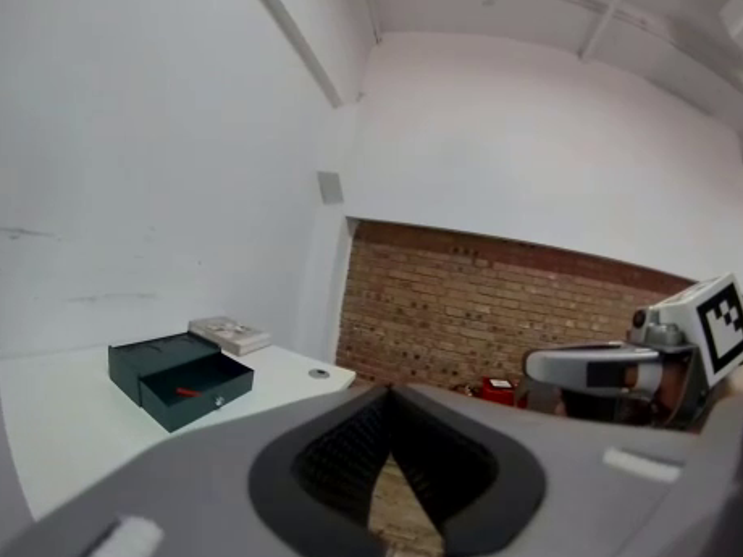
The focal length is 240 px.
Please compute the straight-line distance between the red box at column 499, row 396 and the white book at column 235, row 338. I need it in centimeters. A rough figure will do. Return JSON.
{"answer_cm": 134}

